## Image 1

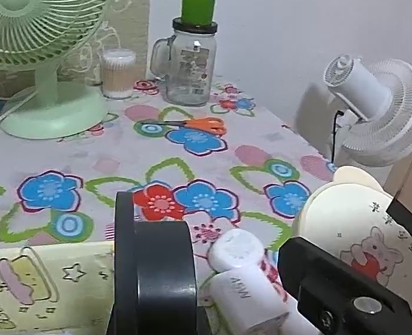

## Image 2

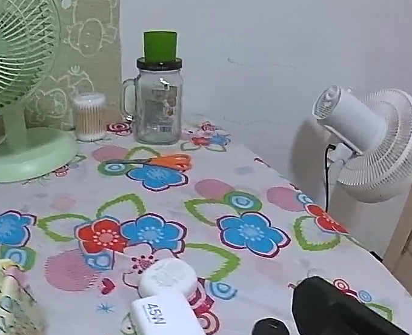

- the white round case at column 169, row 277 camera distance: 0.32 metres
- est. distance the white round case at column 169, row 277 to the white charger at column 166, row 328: 0.06 metres
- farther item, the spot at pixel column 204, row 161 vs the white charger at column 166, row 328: the spot at pixel column 204, row 161
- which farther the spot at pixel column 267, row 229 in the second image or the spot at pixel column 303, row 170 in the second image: the spot at pixel column 303, row 170 in the second image
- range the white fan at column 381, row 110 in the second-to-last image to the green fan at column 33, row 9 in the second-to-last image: 0.76 metres
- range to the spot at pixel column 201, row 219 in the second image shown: 0.44 metres
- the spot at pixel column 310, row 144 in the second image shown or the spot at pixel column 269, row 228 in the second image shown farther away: the spot at pixel column 310, row 144 in the second image shown
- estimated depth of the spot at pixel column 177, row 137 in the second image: 0.63 metres
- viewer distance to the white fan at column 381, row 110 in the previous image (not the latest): 0.80 metres
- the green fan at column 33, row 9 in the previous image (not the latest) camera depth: 0.34 metres
